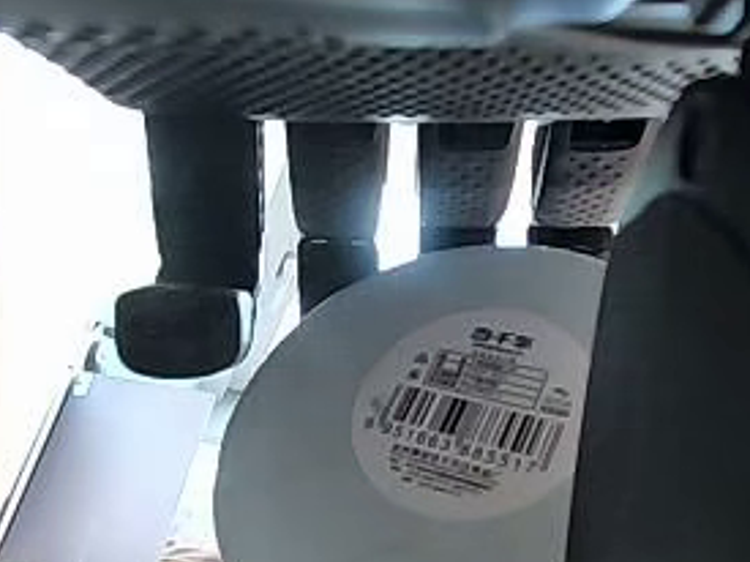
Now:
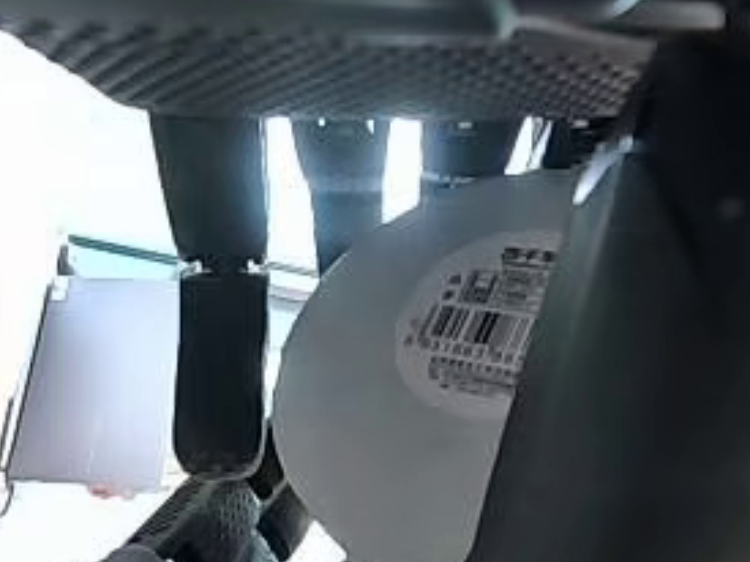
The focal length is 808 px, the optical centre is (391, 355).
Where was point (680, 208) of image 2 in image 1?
on the gripper
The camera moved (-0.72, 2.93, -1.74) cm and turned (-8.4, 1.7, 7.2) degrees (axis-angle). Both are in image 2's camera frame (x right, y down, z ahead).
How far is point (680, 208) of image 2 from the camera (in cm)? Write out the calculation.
In image 1: it moves with the camera, so can't triangulate
Depth ≈ 5.3 cm
